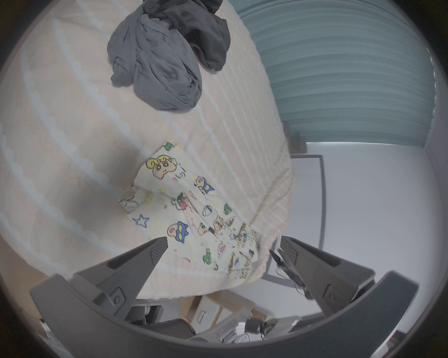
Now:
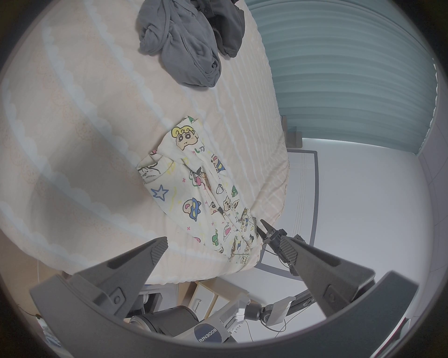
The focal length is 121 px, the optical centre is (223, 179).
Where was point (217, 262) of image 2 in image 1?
[213, 279]
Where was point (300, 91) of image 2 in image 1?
[300, 95]
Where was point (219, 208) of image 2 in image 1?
[209, 228]
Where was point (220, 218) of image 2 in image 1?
[212, 238]
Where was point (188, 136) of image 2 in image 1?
[166, 164]
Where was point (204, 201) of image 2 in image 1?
[191, 223]
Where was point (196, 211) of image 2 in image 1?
[183, 234]
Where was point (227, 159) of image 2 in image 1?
[217, 178]
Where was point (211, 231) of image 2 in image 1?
[201, 251]
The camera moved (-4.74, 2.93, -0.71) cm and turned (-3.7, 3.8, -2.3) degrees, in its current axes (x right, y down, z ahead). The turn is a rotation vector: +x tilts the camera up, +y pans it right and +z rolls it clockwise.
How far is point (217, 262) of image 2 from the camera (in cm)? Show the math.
Same point in image 1: (213, 279)
Lens distortion: too large to triangulate
Estimated depth ≈ 34.9 cm
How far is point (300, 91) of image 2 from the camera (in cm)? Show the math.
Same point in image 1: (300, 95)
Lens distortion: too large to triangulate
Estimated depth ≈ 105.9 cm
